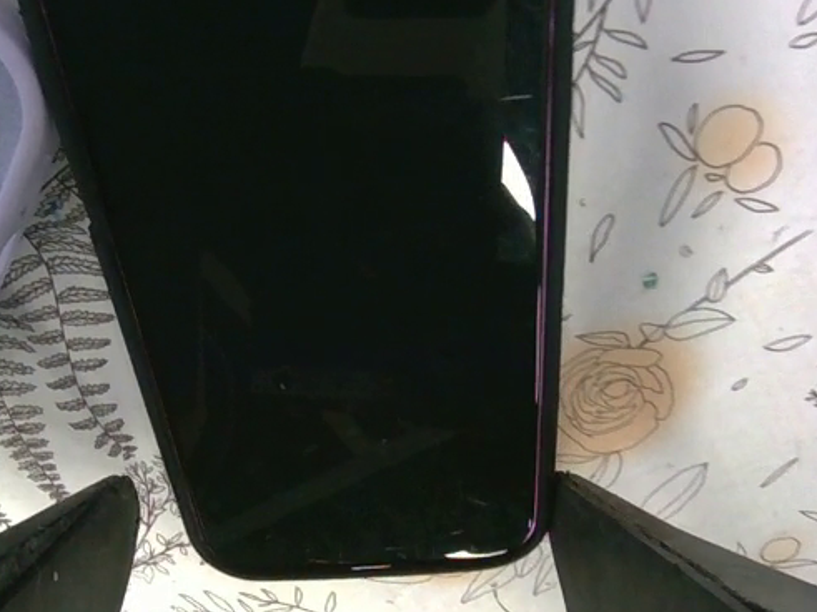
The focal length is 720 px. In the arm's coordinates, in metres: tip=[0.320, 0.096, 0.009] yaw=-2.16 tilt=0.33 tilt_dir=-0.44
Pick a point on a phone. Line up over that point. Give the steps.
Phone: pixel (315, 138)
Where the gripper would land: (340, 492)
Offset right in the image: about -0.002 m
Offset up in the image: about 0.072 m
Image right, in the arm's axes = (cos(yaw), sin(yaw)) = (cos(-2.16), sin(-2.16)) = (-0.556, -0.831)
Image up, in the arm's axes = (-sin(yaw), cos(yaw)) = (0.831, -0.556)
Move = offset right * image right + offset up * image up = -0.002 * (-0.556, -0.831) + 0.072 * (0.831, -0.556) = (0.061, -0.038) m
Goal = tip + move = (0.320, 0.096) + (0.061, -0.038) = (0.381, 0.058) m
Length of the move = sqrt(0.061^2 + (-0.038)^2) = 0.072 m
Lined up before moving (within 0.02 m)? 0.072 >= 0.02, so no
